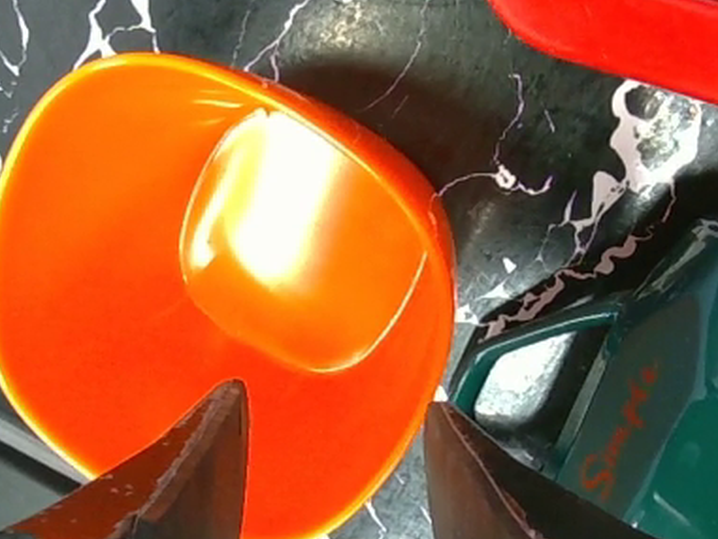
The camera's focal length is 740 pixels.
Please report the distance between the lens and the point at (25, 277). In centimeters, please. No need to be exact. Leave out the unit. 19
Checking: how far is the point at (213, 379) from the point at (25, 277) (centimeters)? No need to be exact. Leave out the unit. 6
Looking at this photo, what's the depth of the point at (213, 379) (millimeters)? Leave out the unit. 226
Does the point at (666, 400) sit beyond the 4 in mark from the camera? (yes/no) Yes
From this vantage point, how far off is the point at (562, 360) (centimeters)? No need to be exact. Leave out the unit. 22
